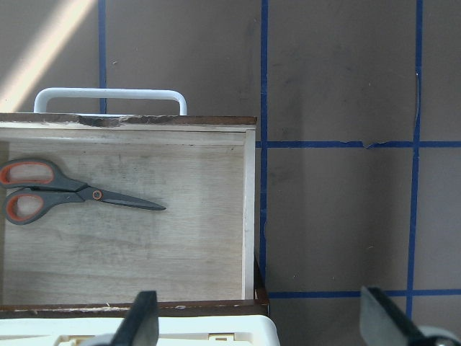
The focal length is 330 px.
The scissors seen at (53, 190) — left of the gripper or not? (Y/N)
Y.
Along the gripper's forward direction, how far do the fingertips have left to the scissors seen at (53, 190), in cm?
22.9 cm.
